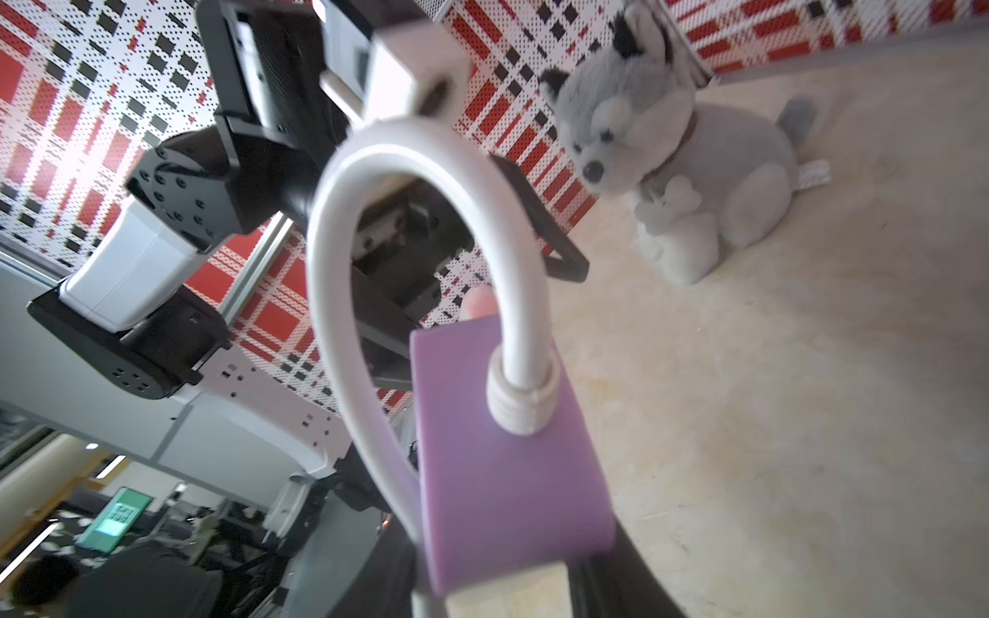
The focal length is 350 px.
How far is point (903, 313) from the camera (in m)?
0.219
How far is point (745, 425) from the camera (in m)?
0.253
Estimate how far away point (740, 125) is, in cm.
30.5
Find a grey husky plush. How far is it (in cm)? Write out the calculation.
Pixel: (698, 164)
Edges: (611, 46), (771, 229)
Apparent size = √((771 − 611)² + (229 − 46)²) = 243 px
True size ≈ 21.2 cm
Depth = focal length × true size / apparent size = 350 × 21.2 / 243 = 30.5 cm
